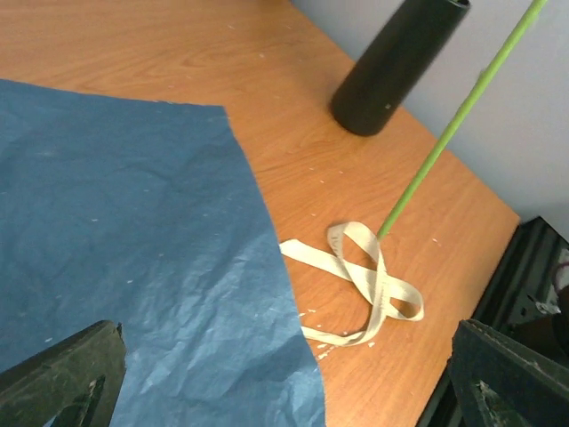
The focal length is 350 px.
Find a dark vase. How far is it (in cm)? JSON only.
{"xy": [402, 52], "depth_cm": 45.0}
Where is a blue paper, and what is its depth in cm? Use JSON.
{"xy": [135, 222], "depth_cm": 33.1}
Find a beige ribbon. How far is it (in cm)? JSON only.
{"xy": [378, 286], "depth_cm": 39.4}
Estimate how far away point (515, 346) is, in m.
0.074
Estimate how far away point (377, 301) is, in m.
0.389
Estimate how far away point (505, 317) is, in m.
0.455
